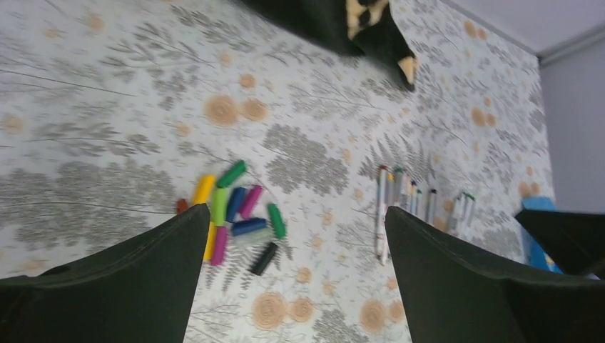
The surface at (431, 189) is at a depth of 499mm.
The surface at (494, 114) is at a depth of 622mm.
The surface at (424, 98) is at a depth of 533mm.
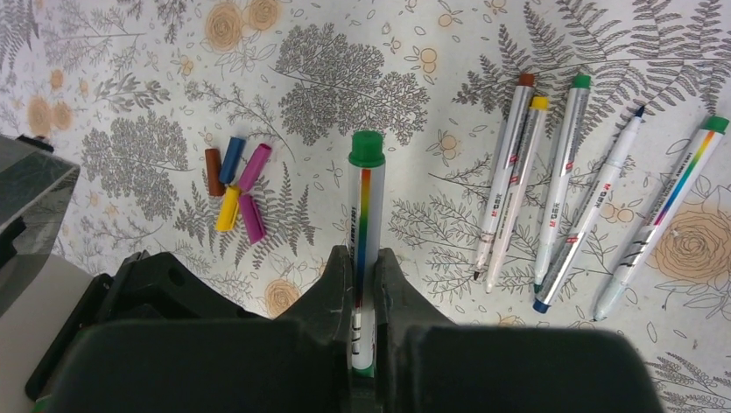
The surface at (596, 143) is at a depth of 224mm.
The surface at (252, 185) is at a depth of 318mm.
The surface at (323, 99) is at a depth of 289mm.
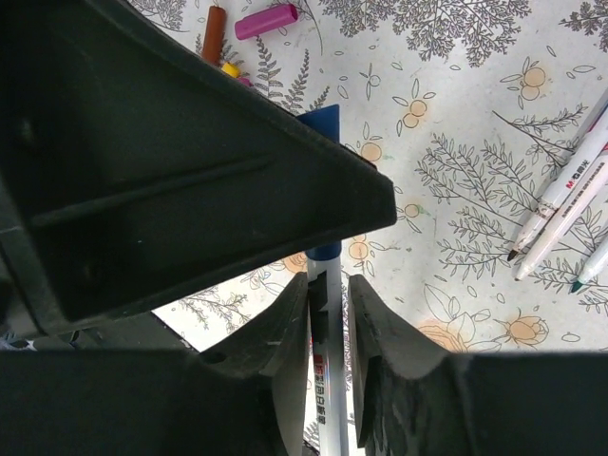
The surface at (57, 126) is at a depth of 84mm.
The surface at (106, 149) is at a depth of 88mm.
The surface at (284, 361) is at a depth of 76mm.
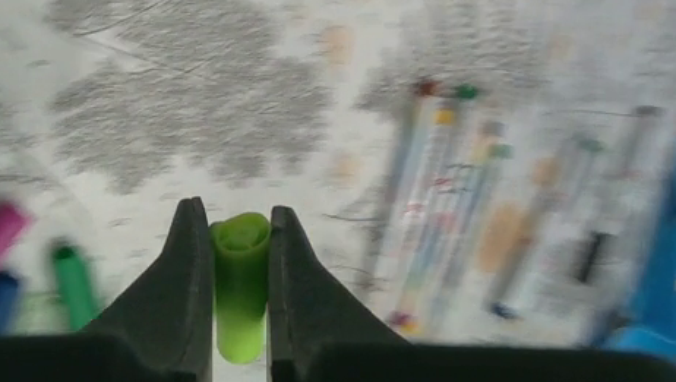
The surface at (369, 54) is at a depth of 285mm.
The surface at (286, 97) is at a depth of 259mm.
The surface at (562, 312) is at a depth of 508mm.
